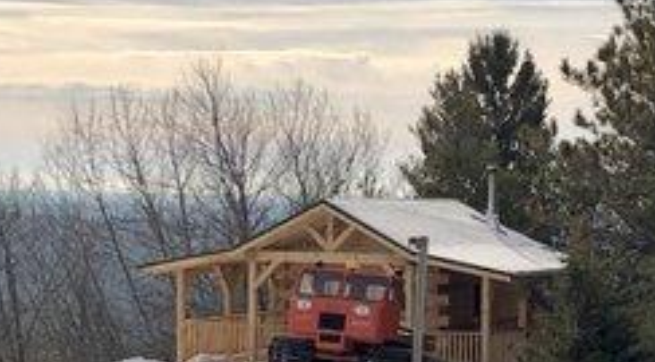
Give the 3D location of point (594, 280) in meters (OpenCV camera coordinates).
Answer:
(4.82, 1.79, 24.72)

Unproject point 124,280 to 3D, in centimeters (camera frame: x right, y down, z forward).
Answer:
(-745, 367, 5159)

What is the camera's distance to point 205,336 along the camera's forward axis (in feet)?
104

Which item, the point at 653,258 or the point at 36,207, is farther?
the point at 36,207

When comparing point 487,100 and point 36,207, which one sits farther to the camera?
point 36,207

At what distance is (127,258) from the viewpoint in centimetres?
5221

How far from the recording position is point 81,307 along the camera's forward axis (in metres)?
49.8

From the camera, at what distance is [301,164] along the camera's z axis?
50.5 m

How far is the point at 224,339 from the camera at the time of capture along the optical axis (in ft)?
103

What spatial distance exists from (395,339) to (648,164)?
654cm

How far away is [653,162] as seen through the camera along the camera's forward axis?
1037 inches

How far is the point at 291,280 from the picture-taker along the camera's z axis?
109 ft

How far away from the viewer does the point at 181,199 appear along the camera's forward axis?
48.9 metres

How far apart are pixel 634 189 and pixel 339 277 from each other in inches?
263

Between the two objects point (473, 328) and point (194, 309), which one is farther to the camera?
point (194, 309)

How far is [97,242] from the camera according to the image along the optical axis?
53306 millimetres

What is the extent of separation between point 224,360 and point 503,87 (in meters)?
23.2

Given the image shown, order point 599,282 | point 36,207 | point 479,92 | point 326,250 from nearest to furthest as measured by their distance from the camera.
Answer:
point 599,282, point 326,250, point 479,92, point 36,207

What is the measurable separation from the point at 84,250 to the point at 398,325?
25286 mm

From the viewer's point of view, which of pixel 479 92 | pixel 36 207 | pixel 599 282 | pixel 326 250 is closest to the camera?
pixel 599 282

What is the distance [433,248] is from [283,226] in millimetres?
3398

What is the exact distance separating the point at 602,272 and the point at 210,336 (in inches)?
404

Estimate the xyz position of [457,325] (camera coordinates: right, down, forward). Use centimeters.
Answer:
(299, 333, 3166)
